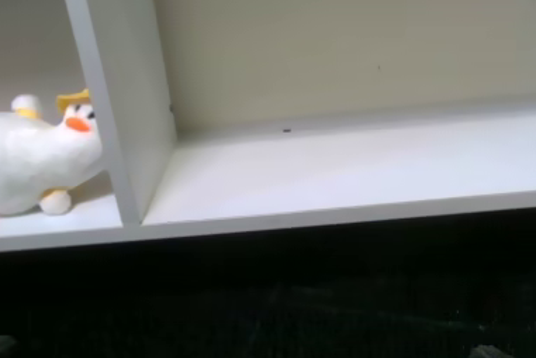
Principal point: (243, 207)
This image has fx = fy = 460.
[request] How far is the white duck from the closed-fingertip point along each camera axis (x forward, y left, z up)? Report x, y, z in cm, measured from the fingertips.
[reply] 21.9, 14.9, 6.3
